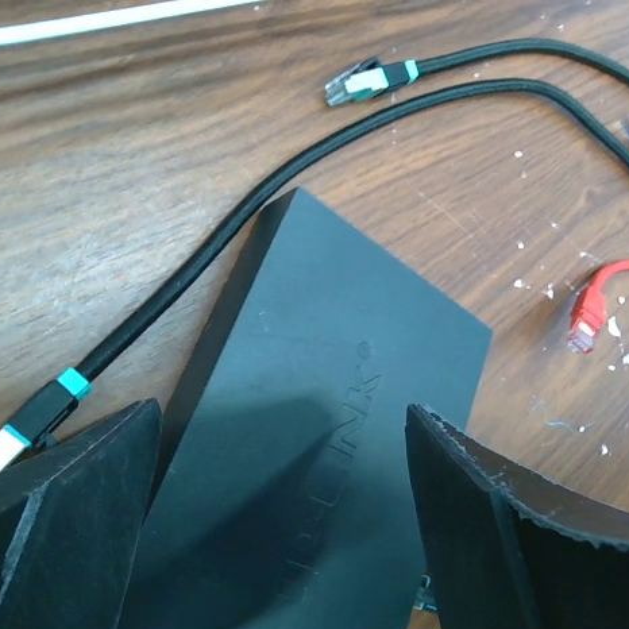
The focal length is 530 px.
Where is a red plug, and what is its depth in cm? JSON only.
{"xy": [589, 311], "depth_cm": 25.3}
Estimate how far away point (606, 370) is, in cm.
29.1
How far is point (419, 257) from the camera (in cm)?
22.4
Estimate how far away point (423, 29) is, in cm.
23.9
